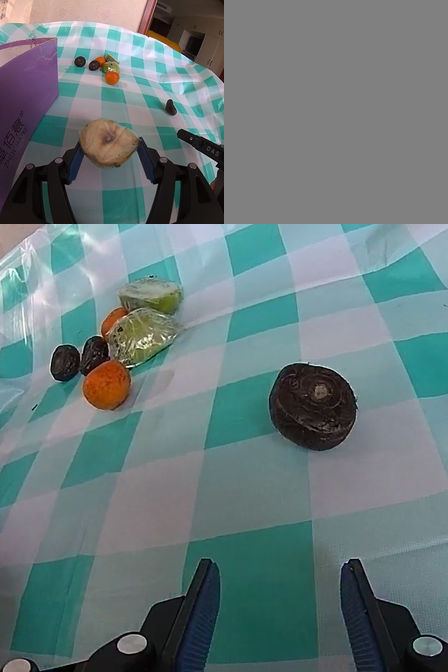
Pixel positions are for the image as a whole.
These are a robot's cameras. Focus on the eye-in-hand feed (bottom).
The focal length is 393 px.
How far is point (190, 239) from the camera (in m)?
0.353
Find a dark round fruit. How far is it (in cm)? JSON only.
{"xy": [313, 406], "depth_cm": 16.8}
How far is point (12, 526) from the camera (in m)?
0.235
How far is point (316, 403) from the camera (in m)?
0.168
